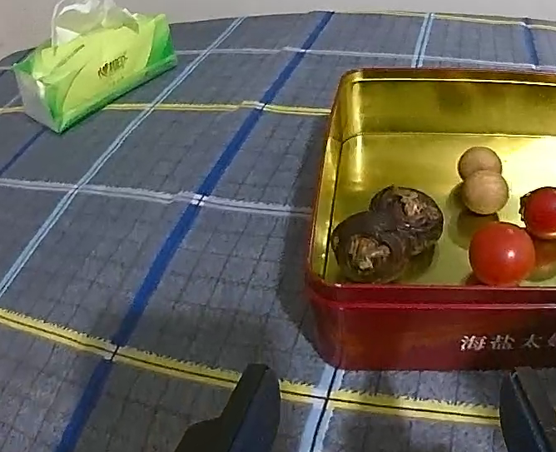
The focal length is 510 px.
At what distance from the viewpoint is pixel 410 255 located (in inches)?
9.26

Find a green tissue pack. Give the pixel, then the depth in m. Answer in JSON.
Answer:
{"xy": [99, 65], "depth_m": 0.408}

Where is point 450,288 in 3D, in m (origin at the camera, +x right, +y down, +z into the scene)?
(0.058, 0.021, 0.166)

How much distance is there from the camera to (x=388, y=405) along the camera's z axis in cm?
19.1

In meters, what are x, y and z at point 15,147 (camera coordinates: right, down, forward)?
(-0.238, -0.069, 0.413)

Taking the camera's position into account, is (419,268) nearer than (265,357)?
No

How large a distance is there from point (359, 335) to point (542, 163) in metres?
0.184

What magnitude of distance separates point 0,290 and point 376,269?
8.78 inches

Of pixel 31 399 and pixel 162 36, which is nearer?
pixel 31 399

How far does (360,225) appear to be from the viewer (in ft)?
0.731

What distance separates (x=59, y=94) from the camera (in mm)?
392

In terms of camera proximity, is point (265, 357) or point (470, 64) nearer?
point (265, 357)

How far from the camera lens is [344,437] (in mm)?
184

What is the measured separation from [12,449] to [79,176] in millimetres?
208

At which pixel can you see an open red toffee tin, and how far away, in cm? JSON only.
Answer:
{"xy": [551, 337], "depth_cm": 17.3}

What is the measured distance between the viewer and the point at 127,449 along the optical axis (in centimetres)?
19.4

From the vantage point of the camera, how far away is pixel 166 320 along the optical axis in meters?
0.243

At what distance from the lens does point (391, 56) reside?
43.0 centimetres
